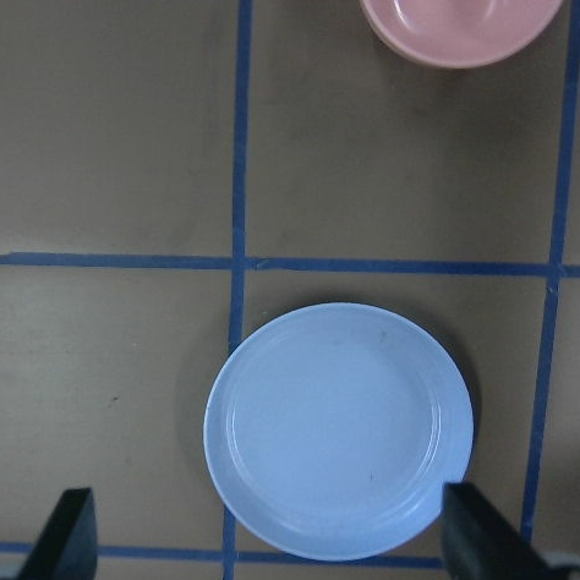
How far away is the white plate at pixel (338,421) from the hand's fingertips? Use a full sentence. The straight-line distance between the gripper tips and the white plate at pixel (338,421) is 30.1 cm.
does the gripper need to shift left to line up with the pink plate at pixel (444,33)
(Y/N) N.
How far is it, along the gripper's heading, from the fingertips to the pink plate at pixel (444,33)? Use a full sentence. Along the tool axis, the pink plate at pixel (444,33) sits beyond the tool tip by 27.0 cm.
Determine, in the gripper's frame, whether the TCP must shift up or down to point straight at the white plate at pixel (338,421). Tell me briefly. Move down.
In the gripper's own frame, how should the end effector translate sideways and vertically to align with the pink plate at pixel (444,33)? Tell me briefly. Move 14.5 cm right and 21.5 cm up.
